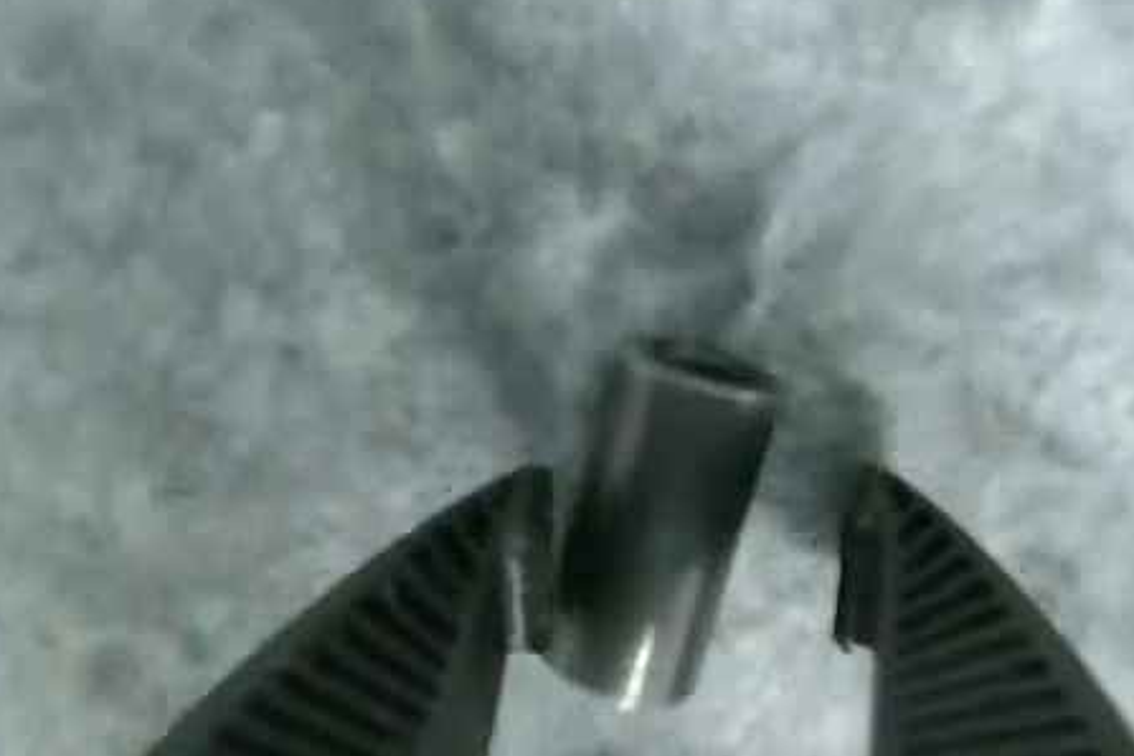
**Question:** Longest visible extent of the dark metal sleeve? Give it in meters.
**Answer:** 0.039

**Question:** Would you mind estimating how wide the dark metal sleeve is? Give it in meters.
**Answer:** 0.018

